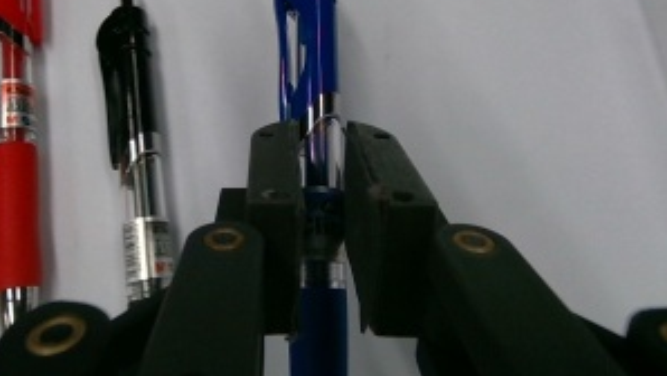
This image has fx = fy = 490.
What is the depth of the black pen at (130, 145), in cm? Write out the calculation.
Actual size ≈ 1.3 cm
Opposite edges: (111, 148), (157, 142)
Size in pixels = √((157 − 111)² + (148 − 142)²) = 46 px
Distance = focal length × actual size ÷ size in pixels = 490 × 1.3 ÷ 46 = 13.8 cm
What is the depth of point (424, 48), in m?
0.155
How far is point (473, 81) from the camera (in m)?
0.150
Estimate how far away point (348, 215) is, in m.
0.088
